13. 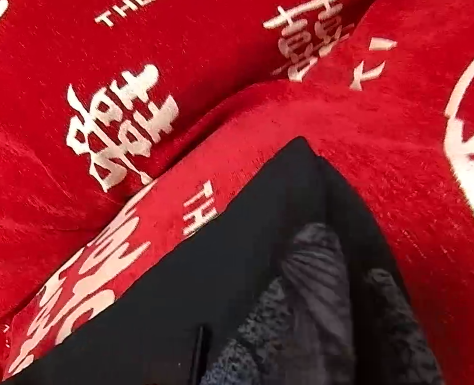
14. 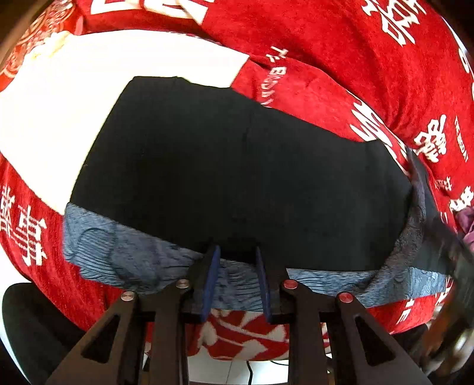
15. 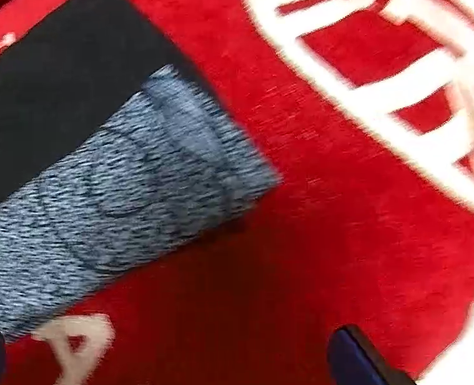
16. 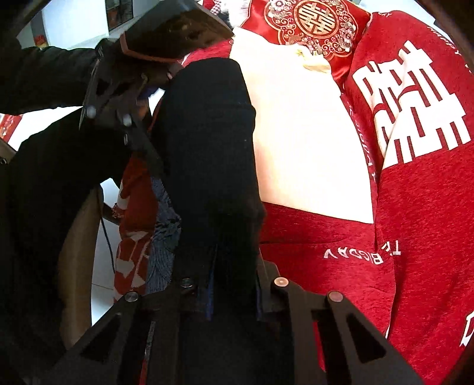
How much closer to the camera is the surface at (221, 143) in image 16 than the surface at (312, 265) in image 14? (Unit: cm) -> 2.5 centimeters
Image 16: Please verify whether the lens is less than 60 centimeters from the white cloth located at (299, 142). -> yes
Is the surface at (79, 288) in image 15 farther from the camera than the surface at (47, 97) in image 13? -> no
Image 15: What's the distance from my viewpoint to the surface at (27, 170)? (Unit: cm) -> 14.6 centimeters
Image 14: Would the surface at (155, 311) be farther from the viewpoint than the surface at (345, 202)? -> no
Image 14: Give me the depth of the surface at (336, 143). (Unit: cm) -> 17.9 centimeters
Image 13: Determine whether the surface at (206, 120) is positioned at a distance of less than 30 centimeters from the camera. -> no
